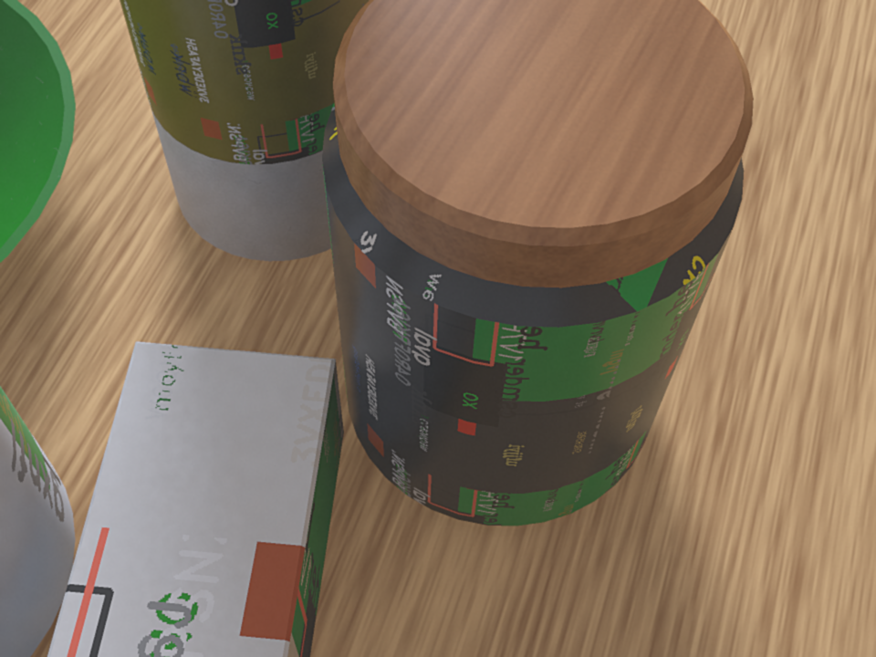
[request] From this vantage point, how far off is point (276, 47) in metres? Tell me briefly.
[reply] Roughly 0.232 meters.
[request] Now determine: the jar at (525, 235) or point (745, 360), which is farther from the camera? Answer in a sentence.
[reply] Point (745, 360), it's more distant.
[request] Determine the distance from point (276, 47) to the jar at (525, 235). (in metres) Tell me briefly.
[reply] About 0.096 meters apart.
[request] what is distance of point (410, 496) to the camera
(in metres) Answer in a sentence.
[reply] That's 0.252 meters.
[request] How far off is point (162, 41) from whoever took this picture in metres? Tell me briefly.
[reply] 0.234 meters, roughly.
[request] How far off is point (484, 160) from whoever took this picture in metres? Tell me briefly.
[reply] About 0.169 meters.
